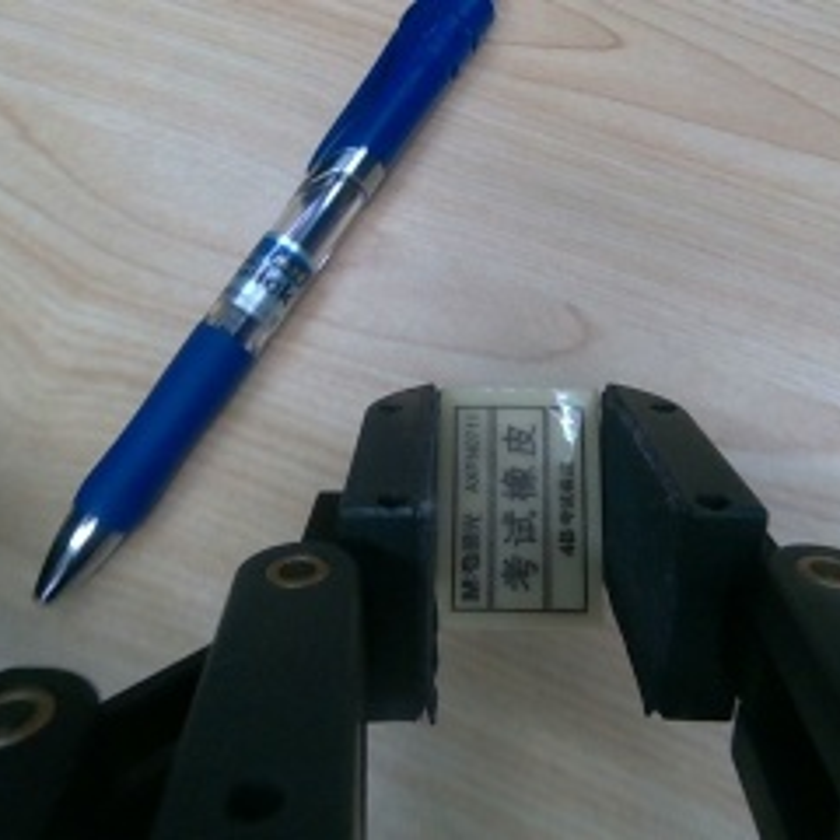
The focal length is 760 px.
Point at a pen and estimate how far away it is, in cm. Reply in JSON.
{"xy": [274, 281], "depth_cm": 13.6}
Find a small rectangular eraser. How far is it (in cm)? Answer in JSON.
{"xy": [519, 516], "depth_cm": 10.5}
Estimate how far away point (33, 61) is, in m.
0.164
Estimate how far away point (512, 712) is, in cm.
12.4
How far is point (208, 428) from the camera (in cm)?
13.6
